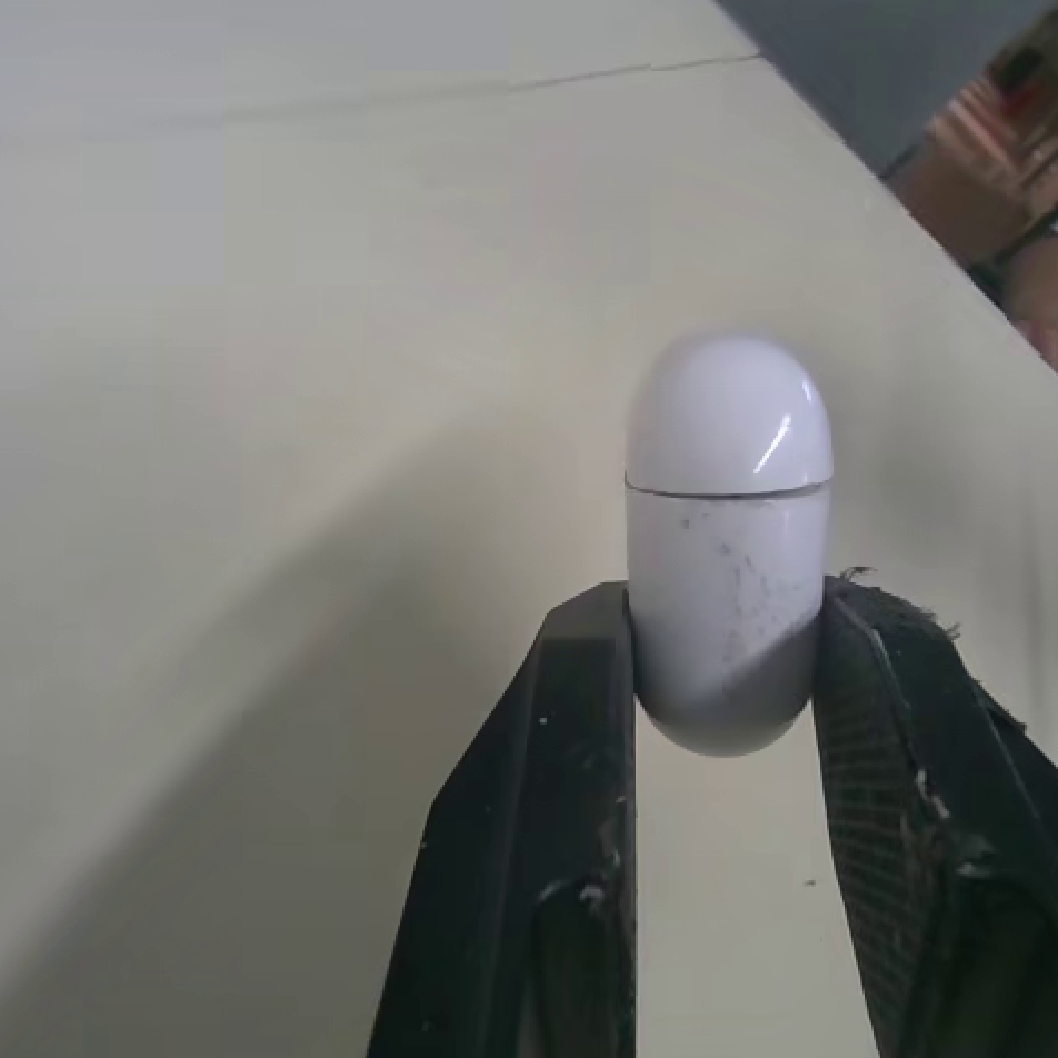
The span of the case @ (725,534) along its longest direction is four centimetres.
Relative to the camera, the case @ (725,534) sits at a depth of eight centimetres.
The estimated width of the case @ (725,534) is two centimetres.
